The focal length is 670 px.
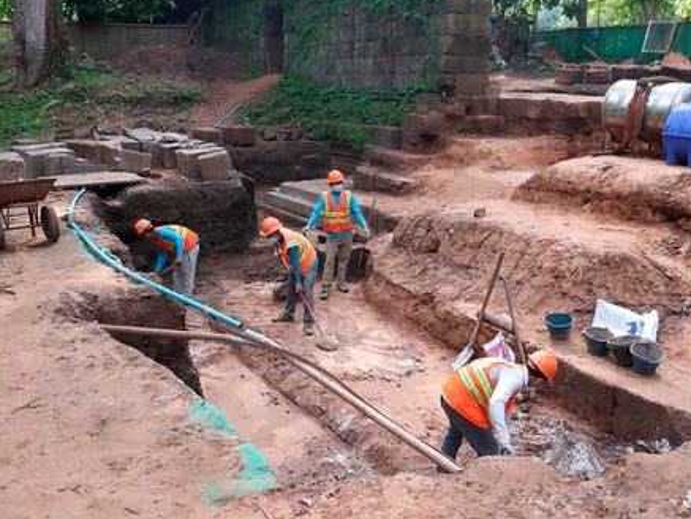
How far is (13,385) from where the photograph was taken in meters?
4.29

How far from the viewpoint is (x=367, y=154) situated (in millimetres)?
14395

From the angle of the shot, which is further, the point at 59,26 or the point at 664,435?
the point at 59,26

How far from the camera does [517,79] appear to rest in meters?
19.7

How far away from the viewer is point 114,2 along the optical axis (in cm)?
2185

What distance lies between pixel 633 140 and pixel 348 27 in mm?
8399

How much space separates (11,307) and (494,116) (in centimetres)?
1047

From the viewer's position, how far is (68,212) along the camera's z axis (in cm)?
844

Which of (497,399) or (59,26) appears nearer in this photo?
(497,399)

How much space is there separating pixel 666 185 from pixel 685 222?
0.54 m

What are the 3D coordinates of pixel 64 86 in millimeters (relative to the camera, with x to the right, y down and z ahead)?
(-6884, -4269, 17180)

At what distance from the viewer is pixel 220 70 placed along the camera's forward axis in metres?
20.6

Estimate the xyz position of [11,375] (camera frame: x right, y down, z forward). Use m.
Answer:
(-2.07, 0.72, 4.41)

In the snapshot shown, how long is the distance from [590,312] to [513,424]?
1.65 meters

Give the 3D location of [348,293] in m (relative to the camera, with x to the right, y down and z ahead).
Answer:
(0.06, 0.48, 9.62)

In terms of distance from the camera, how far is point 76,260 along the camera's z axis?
6782mm

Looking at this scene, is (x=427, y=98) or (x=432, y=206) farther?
(x=427, y=98)

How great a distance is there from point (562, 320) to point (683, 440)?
1.77m

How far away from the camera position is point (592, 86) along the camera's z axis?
1587 cm

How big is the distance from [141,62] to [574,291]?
16.8 metres

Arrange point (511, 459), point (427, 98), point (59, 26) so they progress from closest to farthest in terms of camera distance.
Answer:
point (511, 459) < point (427, 98) < point (59, 26)

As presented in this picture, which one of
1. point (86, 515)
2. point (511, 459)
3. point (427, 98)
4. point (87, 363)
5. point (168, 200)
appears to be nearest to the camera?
point (86, 515)

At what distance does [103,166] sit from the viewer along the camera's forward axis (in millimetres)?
11120
